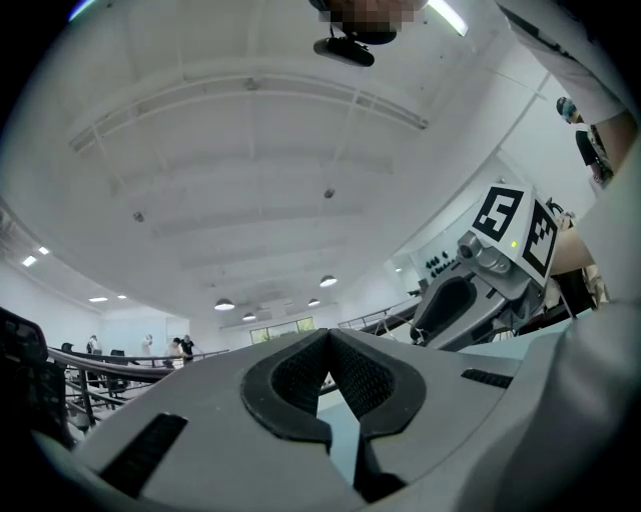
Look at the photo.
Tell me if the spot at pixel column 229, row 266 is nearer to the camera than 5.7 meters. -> Yes.
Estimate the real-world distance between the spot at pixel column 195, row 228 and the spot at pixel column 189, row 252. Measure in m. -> About 0.72 meters.
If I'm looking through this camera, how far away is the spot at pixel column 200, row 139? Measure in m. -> About 1.30 meters.
